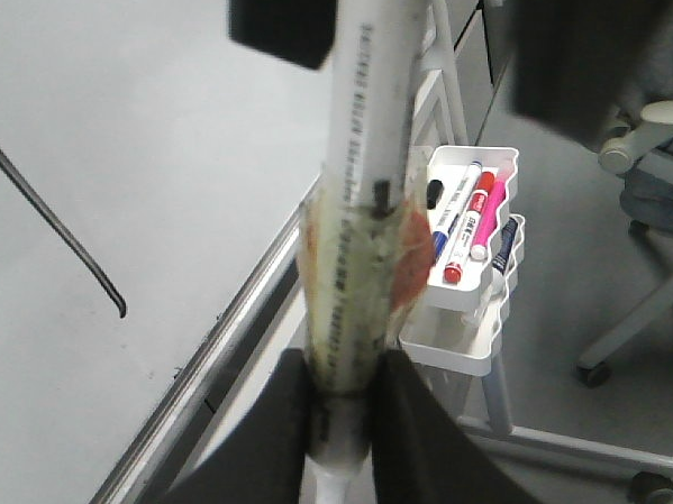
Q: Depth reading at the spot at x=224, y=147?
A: 271 mm
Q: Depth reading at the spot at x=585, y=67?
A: 66 mm
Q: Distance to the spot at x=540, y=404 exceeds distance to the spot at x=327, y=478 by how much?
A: 993 mm
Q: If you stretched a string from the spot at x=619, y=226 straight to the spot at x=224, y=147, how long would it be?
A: 1381 mm
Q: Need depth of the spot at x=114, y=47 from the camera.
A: 213 mm
